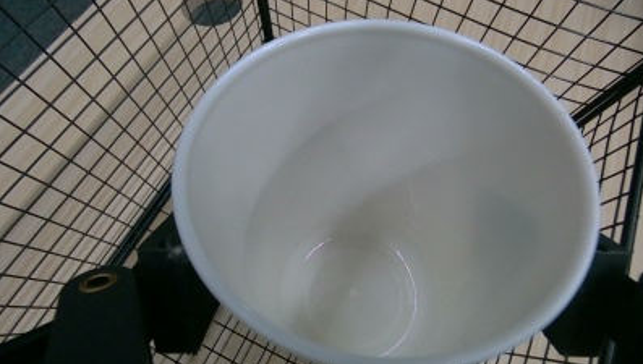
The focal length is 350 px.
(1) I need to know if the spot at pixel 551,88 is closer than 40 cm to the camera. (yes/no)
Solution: yes
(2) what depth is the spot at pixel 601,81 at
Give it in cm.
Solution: The depth of the spot at pixel 601,81 is 26.6 cm.
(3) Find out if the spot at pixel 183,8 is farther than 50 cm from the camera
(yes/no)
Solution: no
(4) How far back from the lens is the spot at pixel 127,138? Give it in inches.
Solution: The spot at pixel 127,138 lies at roughly 9.6 in from the camera.
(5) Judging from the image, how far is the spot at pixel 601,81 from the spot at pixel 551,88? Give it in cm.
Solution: The spot at pixel 601,81 and the spot at pixel 551,88 are 4.2 cm apart.
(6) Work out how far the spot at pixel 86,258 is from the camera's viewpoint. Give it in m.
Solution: The camera is separated from the spot at pixel 86,258 by 0.200 m.
